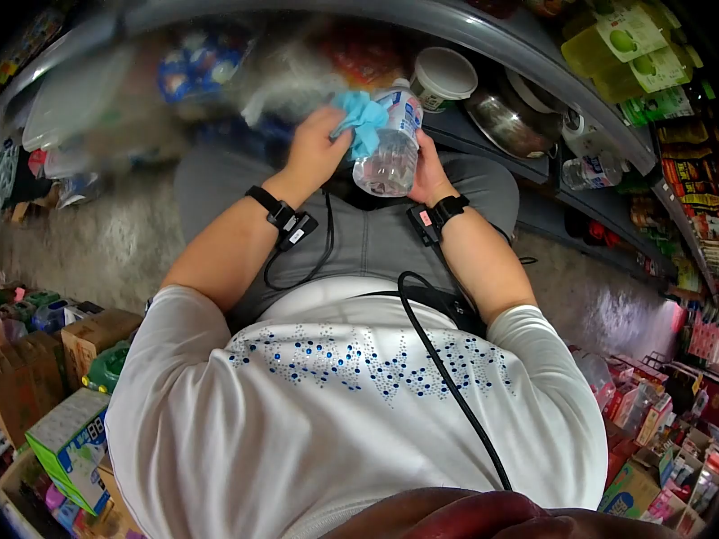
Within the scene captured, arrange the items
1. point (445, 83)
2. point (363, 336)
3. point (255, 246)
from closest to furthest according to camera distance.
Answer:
1. point (363, 336)
2. point (255, 246)
3. point (445, 83)

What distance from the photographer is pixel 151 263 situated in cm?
94.9

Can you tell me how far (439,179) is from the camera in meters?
0.433

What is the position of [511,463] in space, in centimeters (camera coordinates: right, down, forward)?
(11.9, 14.9, 15.1)

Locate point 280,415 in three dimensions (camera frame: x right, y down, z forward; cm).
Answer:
(-5.6, 10.2, 17.0)

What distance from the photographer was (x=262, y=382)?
0.599 ft

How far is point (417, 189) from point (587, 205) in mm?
651

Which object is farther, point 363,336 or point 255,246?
point 255,246

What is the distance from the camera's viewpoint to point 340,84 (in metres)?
0.468

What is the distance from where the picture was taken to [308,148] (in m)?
0.344

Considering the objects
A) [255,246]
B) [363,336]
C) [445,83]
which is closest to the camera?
[363,336]

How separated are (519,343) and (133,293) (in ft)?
4.543

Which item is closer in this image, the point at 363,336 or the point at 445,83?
the point at 363,336

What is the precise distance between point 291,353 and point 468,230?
0.336 m

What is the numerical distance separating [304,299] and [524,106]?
2.125 ft

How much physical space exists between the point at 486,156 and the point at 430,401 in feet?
1.828

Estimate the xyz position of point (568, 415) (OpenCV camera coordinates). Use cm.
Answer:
(18.3, 12.4, 16.5)

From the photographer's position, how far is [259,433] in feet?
0.512

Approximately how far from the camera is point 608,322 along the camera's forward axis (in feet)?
4.382

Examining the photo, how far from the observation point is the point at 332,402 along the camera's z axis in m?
0.192

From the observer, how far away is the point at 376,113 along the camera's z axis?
0.336 metres

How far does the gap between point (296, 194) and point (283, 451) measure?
1.071 ft
